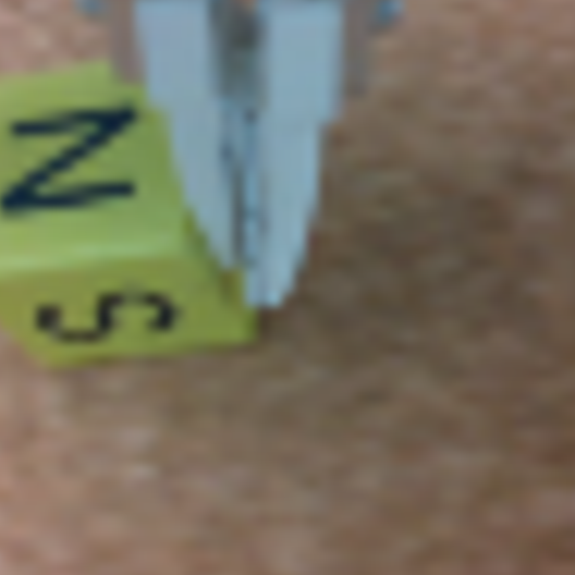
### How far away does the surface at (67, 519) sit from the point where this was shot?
Approximately 191 millimetres.

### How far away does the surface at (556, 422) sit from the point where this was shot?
Approximately 187 millimetres.

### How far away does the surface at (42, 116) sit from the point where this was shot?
Approximately 253 millimetres.

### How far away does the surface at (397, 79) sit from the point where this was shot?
Approximately 218 millimetres.

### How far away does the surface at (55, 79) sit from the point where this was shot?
Approximately 256 millimetres.

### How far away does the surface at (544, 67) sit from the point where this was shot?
Approximately 213 millimetres.

